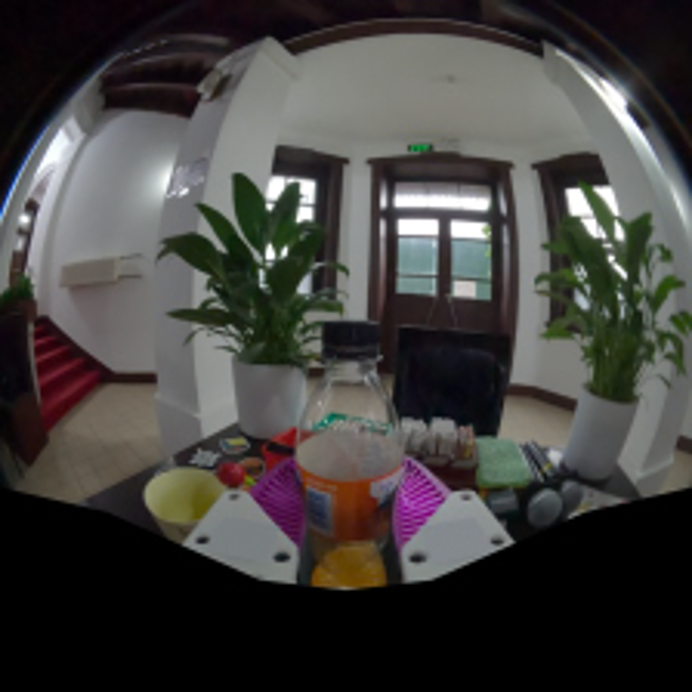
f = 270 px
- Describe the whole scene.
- A gripper is at a dark table cluttered with small items, including a yellow cup-like container, a green block-like item and a bottle. Two leafy plants in white pots stand to the left and right, with a black chair or screen-like object between them. Behind are white walls, dark-framed windows and double doors under a green sign, and red stairs rise on the left.
- Tell me the distance from the camera to the table at (140, 480). Roughly is fine.
- 0.29 metres
- Given 0.04 metres, is the spot at (347, 471) nearer the camera than that? (yes/no)
- no
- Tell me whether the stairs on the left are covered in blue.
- No, the stairs are red.
- How far is the table at (140, 480) from the spot at (347, 471)? Roughly is fine.
- 0.42 metres
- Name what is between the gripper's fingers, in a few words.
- A clear plastic bottle with a black cap
- I'm wondering how far point (461, 446) is from point (520, 156). Roughly is fine.
- 3.88 metres
